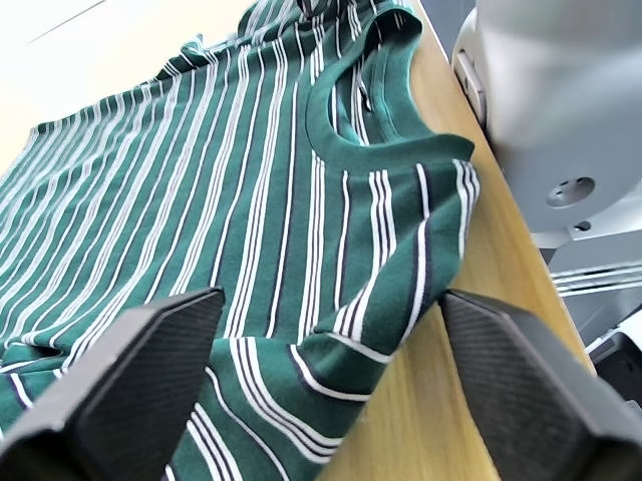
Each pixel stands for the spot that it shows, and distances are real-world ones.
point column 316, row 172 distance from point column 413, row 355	111 millimetres
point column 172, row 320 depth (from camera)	71 millimetres
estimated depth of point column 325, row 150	177 millimetres
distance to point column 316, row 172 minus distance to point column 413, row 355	58 millimetres
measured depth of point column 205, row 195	198 millimetres
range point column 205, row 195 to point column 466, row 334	176 millimetres
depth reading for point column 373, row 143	170 millimetres
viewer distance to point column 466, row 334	80 millimetres
